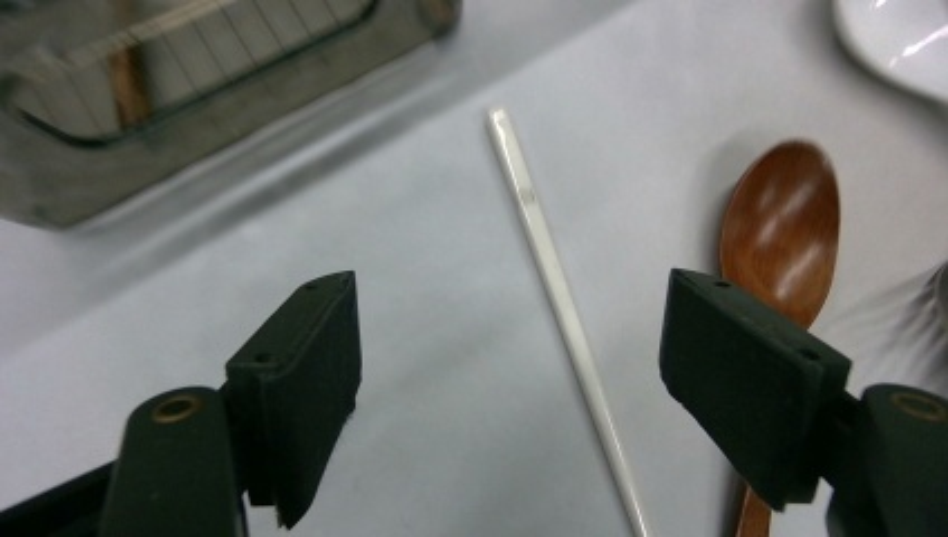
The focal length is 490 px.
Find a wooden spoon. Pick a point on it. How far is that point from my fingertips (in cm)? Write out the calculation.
Where the fingertips would meet: pixel (515, 301), depth ≈ 11.4 cm
Wooden spoon: pixel (781, 218), depth ≈ 15.4 cm
Forward = object depth - fingertip depth = 15.4 - 11.4 = 4.0 cm
Right of the fingertips ≈ 8.9 cm
Down from the fingertips ≈ -2.4 cm
Straight-line distance = √(forward² + right² + down²) = √(4.0² + 8.9² + (-2.4)²) = 10.0 cm
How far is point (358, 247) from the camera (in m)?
0.158
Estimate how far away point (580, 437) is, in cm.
15.9
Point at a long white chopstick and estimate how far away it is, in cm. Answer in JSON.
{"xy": [501, 128], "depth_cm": 16.7}
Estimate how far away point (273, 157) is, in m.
0.157
